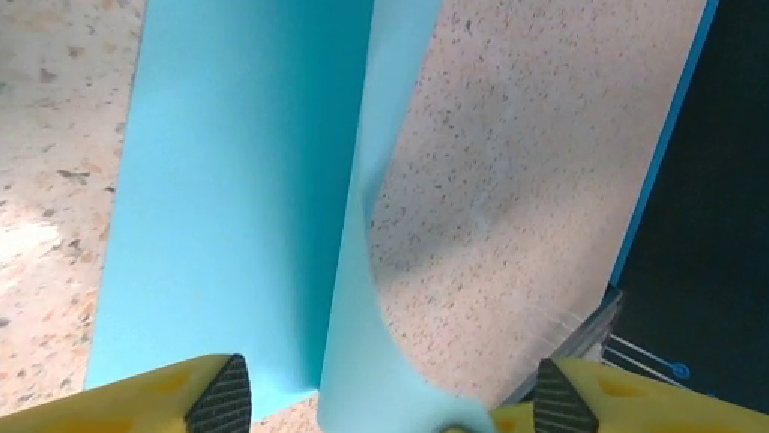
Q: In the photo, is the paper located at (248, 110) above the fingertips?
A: Yep.
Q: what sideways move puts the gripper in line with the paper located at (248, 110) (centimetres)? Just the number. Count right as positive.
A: -3.8
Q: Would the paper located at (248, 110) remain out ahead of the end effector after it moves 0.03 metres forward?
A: Yep.
